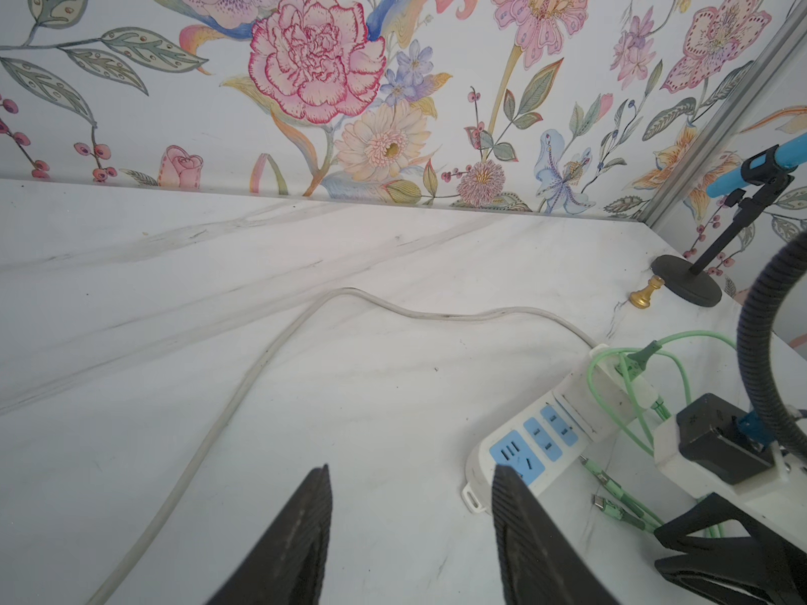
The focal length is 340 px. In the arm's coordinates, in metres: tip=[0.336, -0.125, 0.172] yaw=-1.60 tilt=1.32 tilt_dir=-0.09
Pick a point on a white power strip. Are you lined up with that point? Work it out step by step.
White power strip: pixel (537, 445)
Going straight down, the gripper lands at: (344, 599)
Error right in the picture ≈ 0.134 m
Error up in the picture ≈ 0.090 m
Picture right, in the arm's axes = (cos(yaw), sin(yaw)) = (cos(-1.60), sin(-1.60)) = (-0.029, -1.000)
Picture up, in the arm's axes = (-sin(yaw), cos(yaw)) = (1.000, -0.029)
Move = error right × picture right + error up × picture up = 0.134 × (-0.029, -1.000) + 0.090 × (1.000, -0.029) = (0.086, -0.137) m
Target = tip + move = (0.336, -0.125) + (0.086, -0.137) = (0.422, -0.262) m
Distance to move = √(0.086² + (-0.137)²) = 0.162 m
Lined up (within 0.02 m)? 0.162 ≥ 0.02, so no
